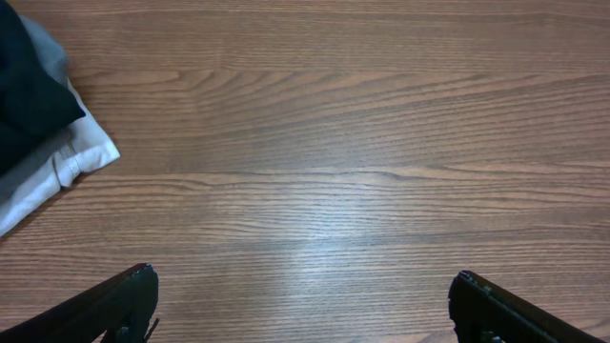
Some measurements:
1. Can you tell me whether the grey cloth located at (x=51, y=55) is within 10 cm of the gripper's fingertips in a straight line?
No
2. Toward which side of the image, left or right, must the black cloth located at (x=39, y=105) move to be horizontally centred?
Right
